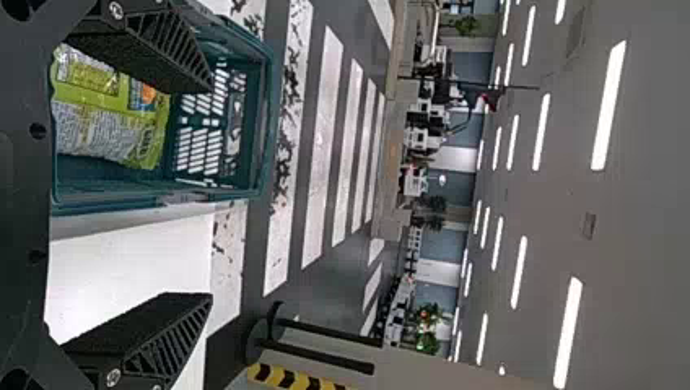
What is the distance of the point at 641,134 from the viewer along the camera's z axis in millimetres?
2881

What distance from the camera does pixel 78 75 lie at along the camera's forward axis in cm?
32.1

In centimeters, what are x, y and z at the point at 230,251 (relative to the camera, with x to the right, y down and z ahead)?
(-68.6, 34.6, 210.7)

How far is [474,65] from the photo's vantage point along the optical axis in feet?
43.914

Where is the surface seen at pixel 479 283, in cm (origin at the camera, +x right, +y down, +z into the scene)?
(370.4, 250.1, 972.6)

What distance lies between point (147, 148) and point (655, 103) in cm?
360.8

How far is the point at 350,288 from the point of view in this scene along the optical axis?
5548mm

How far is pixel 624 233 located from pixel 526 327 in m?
2.794

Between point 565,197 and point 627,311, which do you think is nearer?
point 627,311

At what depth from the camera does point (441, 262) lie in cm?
1404.1

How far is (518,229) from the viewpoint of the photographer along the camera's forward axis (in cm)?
649.0

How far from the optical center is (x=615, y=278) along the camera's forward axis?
295.8cm

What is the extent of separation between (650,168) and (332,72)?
2755mm

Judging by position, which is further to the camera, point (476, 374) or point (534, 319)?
point (534, 319)

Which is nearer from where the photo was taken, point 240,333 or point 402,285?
point 240,333

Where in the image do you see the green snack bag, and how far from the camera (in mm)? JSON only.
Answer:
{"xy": [104, 114], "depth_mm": 360}

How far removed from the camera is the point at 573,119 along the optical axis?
4487 millimetres

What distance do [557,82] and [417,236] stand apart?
943.0cm
